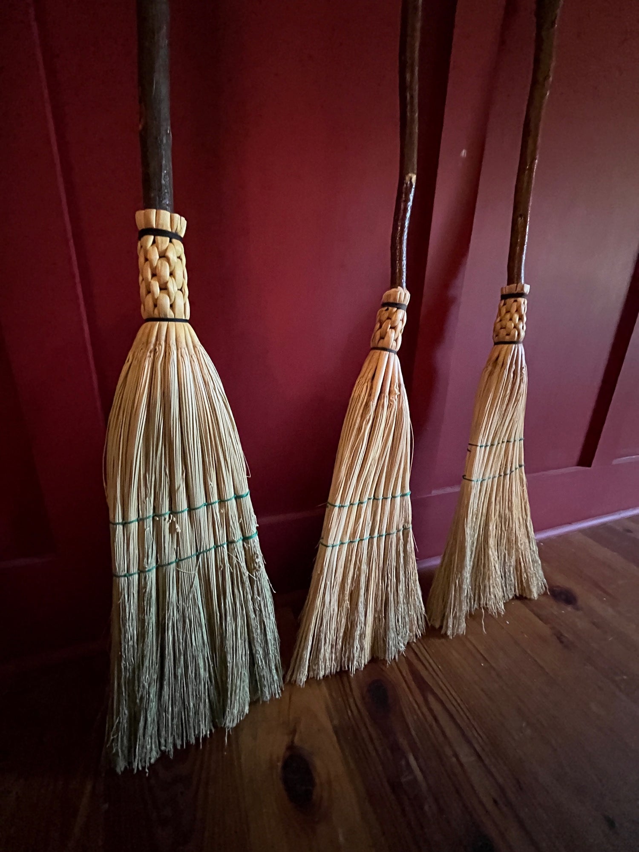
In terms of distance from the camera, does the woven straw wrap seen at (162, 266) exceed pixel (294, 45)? No
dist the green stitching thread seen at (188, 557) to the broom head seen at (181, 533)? Around 3 centimeters.
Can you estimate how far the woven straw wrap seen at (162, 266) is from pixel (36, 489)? About 41 centimeters, straight-line.
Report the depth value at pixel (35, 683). Maybe 71 centimeters.
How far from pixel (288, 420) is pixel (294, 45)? Best guess: 54 centimeters.
